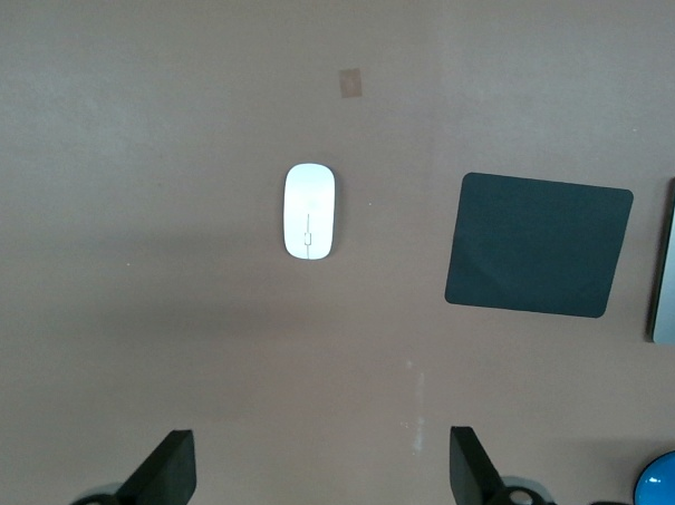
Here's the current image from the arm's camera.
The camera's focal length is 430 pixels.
distance from camera to the mouse?
=> 50.3 centimetres
left/right distance from the fingertips to the mouse
=> Left 3.9 centimetres
vertical distance from gripper axis to the mouse (end-effector frame)?
=> Up 12.5 centimetres
